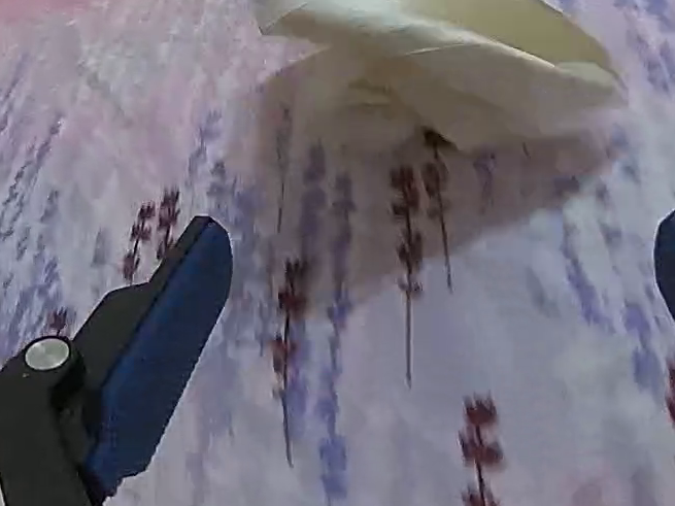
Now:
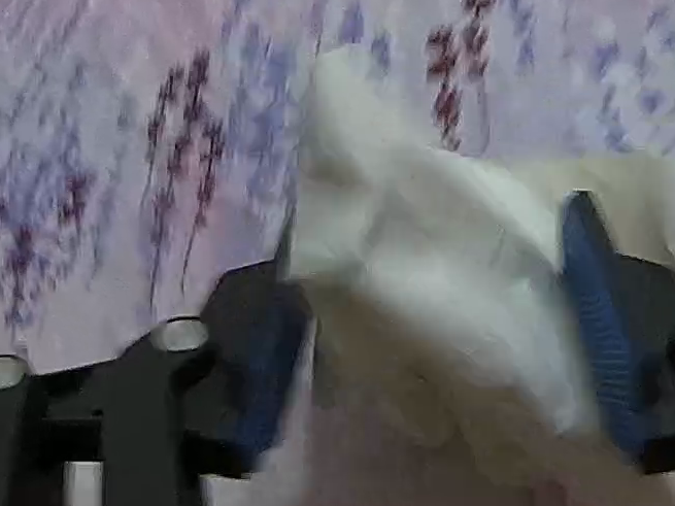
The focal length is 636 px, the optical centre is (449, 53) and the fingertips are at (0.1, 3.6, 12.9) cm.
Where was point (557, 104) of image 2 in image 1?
[518, 242]
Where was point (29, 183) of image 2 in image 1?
[12, 314]
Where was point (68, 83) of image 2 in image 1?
[44, 213]
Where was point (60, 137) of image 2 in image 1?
[39, 269]
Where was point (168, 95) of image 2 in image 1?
[141, 233]
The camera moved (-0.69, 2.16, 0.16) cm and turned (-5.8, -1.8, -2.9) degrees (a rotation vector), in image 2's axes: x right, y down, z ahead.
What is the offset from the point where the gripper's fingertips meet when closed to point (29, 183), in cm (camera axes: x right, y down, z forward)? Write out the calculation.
In image 1: (12, 314)
Lens distortion: too large to triangulate
Estimated depth ≈ 18.8 cm
Right of the camera ≈ -15.0 cm
Down from the camera ≈ 4.7 cm
Offset = (right, down, depth) - fingertips = (-15.0, 4.7, 18.8) - (0.1, 3.6, 12.9) = (-15.1, 1.1, 5.9) cm
If I closed now, would that point be between the fingertips? no
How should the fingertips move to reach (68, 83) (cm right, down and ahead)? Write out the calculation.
In image 1: (44, 213)
Lens distortion: too large to triangulate
Estimated depth ≈ 21.7 cm
Right of the camera ≈ -14.9 cm
Down from the camera ≈ 1.2 cm
Offset = (right, down, depth) - fingertips = (-14.9, 1.2, 21.7) - (0.1, 3.6, 12.9) = (-15.0, -2.4, 8.8) cm
If I closed now, would that point be between the fingertips? no
